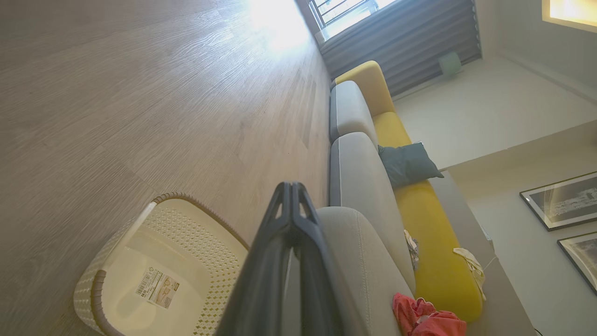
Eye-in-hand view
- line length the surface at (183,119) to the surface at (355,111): 164 centimetres
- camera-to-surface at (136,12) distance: 64 centimetres
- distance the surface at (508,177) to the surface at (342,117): 165 centimetres
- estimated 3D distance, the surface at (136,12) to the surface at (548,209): 282 centimetres
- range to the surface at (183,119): 67 centimetres
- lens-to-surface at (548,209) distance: 171 centimetres
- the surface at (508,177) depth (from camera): 204 centimetres
